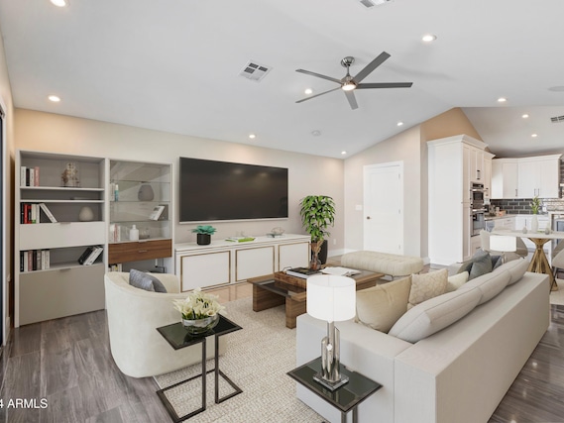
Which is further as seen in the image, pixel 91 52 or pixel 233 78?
pixel 233 78

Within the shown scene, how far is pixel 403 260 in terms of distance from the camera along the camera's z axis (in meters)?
4.42

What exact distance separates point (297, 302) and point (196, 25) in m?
2.83

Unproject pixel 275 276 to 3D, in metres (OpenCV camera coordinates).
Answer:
(-0.08, 0.79, 3.74)

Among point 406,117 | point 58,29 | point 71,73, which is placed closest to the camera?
point 58,29

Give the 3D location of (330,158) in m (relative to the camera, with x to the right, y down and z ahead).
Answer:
(1.14, -1.24, 7.18)

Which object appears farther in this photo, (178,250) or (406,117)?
(406,117)

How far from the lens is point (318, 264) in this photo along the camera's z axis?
154 inches

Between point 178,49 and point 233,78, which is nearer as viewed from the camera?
point 178,49

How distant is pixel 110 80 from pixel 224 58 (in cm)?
127

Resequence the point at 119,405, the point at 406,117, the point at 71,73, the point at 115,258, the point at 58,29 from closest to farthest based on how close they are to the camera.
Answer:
the point at 119,405 → the point at 58,29 → the point at 71,73 → the point at 115,258 → the point at 406,117

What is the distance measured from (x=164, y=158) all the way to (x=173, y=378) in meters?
3.38

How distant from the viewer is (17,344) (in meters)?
2.90

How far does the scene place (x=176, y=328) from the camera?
206 centimetres

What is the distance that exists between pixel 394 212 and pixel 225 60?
4.68 metres

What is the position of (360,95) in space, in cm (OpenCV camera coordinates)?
(119, -176, 466)

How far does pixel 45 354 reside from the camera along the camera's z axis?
2.72 metres

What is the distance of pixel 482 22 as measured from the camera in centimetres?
249

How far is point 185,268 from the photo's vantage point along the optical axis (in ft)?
14.4

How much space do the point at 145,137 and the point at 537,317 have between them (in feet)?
16.5

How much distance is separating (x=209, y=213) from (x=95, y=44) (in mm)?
2815

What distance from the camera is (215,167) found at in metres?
5.24

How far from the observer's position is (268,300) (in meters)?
3.72
